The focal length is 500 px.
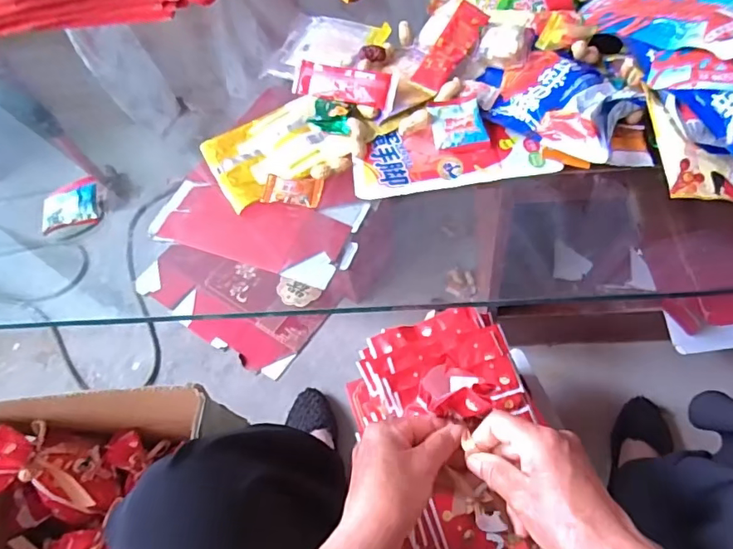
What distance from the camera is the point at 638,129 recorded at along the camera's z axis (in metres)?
0.43

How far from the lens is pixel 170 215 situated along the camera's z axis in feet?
2.82

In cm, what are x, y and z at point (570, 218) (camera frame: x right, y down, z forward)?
(32.5, -8.9, 76.8)

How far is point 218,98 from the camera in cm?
120.6

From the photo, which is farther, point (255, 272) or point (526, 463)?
point (255, 272)

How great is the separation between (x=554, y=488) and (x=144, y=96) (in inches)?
43.66

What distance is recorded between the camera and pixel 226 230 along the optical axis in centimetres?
93.6

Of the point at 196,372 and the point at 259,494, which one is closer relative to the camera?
the point at 259,494

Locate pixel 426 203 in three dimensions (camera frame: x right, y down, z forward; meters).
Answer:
(0.176, -0.207, 1.447)

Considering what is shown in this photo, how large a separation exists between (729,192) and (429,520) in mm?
425

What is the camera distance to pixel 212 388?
877 mm

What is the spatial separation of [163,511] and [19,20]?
2.083ft

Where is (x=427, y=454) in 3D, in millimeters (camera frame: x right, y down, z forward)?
(45, 132, 364)

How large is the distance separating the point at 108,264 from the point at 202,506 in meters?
0.86

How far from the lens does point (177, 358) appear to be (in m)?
0.94

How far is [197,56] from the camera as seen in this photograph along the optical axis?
44.26 inches

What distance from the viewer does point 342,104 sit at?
0.49 metres

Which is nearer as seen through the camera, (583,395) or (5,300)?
(583,395)

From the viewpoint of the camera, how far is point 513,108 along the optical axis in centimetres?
45.2

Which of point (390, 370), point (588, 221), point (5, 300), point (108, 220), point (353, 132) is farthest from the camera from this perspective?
point (5, 300)

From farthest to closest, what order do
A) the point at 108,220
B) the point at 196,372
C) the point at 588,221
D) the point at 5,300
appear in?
the point at 5,300, the point at 108,220, the point at 196,372, the point at 588,221

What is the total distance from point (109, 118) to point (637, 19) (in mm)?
986

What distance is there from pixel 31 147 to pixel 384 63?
3.857 feet
